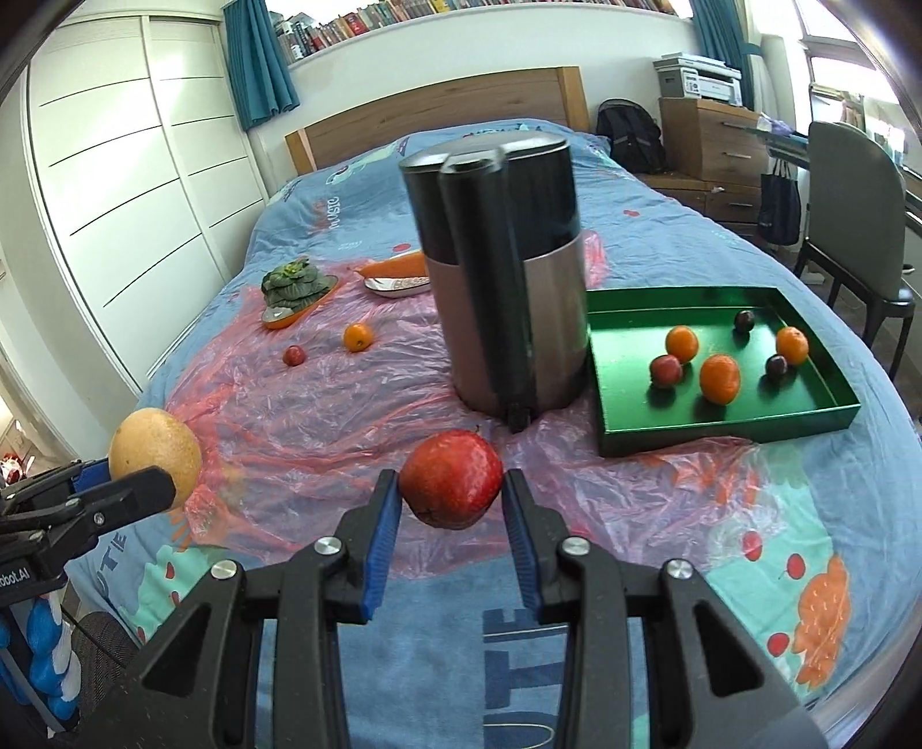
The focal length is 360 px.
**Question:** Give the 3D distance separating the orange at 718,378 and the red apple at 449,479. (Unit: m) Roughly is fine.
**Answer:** 0.28

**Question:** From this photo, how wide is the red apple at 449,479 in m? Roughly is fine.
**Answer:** 0.03

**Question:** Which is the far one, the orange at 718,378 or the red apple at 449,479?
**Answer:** orange

